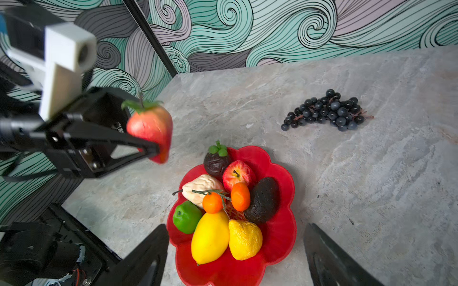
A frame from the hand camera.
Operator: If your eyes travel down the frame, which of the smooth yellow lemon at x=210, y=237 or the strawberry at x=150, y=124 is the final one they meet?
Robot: the smooth yellow lemon
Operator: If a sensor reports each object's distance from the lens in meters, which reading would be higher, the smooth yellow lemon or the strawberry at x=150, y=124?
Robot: the smooth yellow lemon
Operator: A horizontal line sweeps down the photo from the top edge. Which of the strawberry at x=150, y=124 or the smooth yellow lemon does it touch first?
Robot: the strawberry
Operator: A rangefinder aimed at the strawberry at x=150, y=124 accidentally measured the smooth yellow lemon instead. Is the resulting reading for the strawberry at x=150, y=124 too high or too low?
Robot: too high
